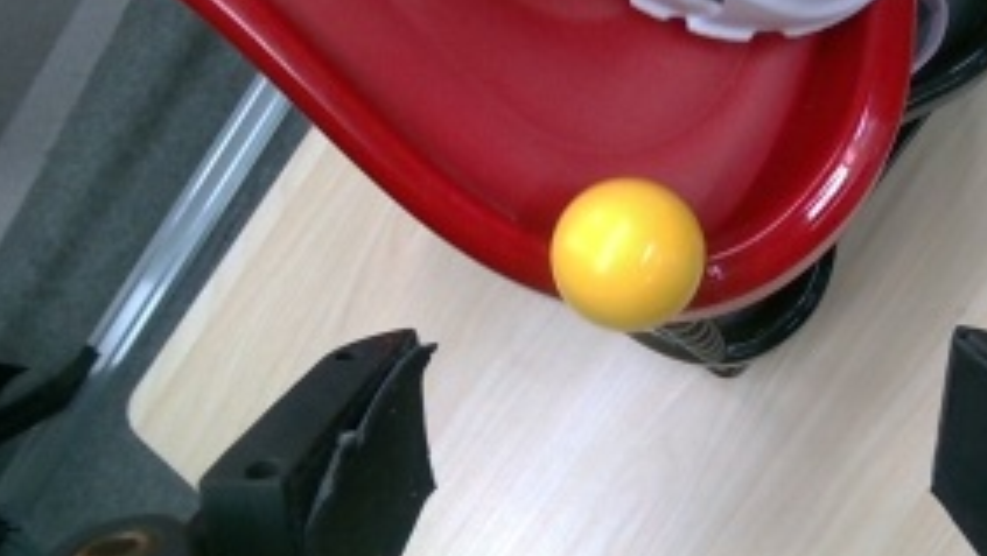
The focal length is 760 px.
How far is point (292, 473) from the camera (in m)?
0.067
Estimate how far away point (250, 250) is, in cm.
55.4
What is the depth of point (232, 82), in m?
1.273
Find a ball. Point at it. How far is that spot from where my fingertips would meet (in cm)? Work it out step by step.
Where the fingertips would meet: at (674, 379), depth ~ 11.4 cm
Ball: at (628, 250), depth ~ 14.7 cm
Ahead = object depth - fingertip depth = 14.7 - 11.4 = 3.3 cm
Right of the fingertips ~ -0.6 cm
Down from the fingertips ~ -2.3 cm
Straight-line distance = sqrt(ahead**2 + right**2 + down**2) = sqrt(3.3**2 + (-0.6)**2 + (-2.3)**2) = 4.1 cm
